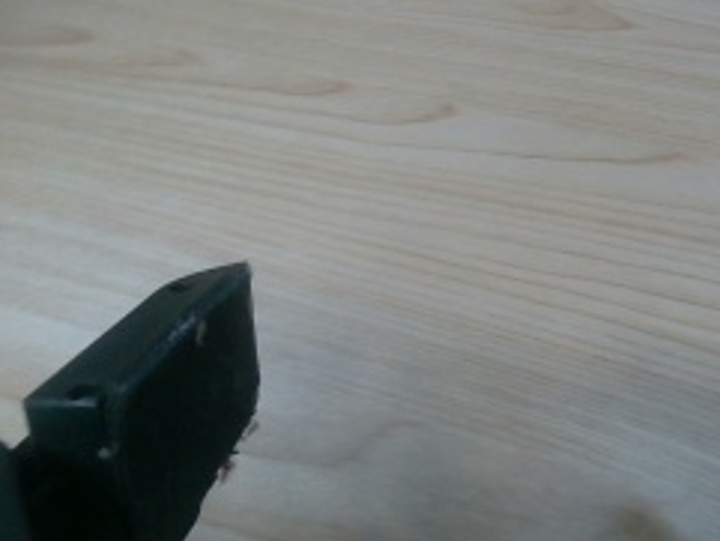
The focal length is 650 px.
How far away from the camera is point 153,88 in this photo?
192 mm

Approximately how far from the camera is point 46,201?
0.167 m

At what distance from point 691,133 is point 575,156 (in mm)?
36

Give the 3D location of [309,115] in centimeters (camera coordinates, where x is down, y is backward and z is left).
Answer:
(-4.3, -18.2, 1.3)

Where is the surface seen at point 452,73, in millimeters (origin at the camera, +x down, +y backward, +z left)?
(-59, -192, -28)

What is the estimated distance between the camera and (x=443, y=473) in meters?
0.118

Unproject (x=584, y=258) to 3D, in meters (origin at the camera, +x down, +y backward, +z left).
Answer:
(-0.003, -0.146, -0.053)

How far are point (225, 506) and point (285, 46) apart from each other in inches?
5.47

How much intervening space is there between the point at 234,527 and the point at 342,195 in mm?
81

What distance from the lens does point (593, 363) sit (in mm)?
130

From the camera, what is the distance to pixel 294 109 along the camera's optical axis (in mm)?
184

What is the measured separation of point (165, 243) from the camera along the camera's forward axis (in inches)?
6.18

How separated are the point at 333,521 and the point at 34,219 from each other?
10.2 cm

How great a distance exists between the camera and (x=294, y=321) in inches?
5.57

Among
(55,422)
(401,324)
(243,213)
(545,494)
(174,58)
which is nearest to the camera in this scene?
(55,422)

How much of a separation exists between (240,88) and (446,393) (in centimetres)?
11.1

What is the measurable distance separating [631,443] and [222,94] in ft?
0.465

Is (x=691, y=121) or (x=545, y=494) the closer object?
(x=545, y=494)

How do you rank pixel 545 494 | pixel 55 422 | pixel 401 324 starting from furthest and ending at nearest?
pixel 401 324
pixel 545 494
pixel 55 422

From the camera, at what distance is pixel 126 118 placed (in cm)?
18.5

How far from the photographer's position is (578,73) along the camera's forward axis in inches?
7.46

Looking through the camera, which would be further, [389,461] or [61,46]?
[61,46]
